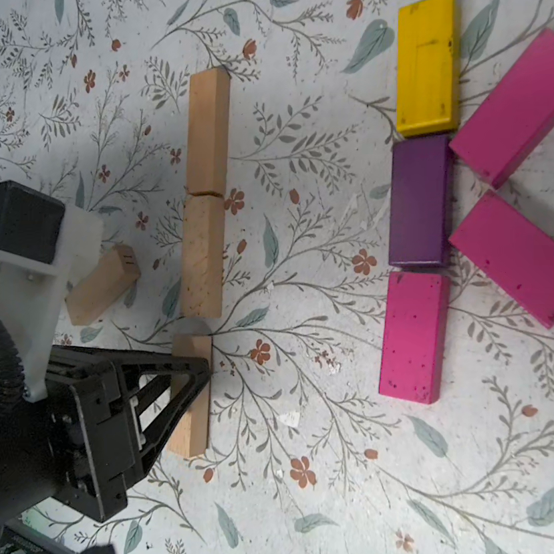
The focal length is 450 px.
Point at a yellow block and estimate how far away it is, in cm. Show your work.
Position in the image: (425, 20)
Edges: (397, 64), (457, 64)
Span in pixels = 457 - 397 = 60 px
Physical span: about 3.0 cm
Distance from the camera = focal length * physical span / span in pixels = 450 * 3.0 / 60 = 22.5 cm
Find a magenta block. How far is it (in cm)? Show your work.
Position in the image: (550, 76)
Edges: (496, 85), (550, 130)
Span in pixels = sqrt((550 - 496)^2 + (130 - 85)^2) = 70 px
Physical span: about 3.1 cm
Distance from the camera = focal length * physical span / span in pixels = 450 * 3.1 / 70 = 19.9 cm
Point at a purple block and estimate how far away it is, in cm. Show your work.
Position in the image: (421, 156)
Edges: (390, 198), (447, 201)
Span in pixels = sqrt((447 - 390)^2 + (201 - 198)^2) = 57 px
Physical span: about 2.9 cm
Distance from the camera = focal length * physical span / span in pixels = 450 * 2.9 / 57 = 22.9 cm
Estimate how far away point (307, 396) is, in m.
0.273
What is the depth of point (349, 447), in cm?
25.9
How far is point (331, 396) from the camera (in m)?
0.265
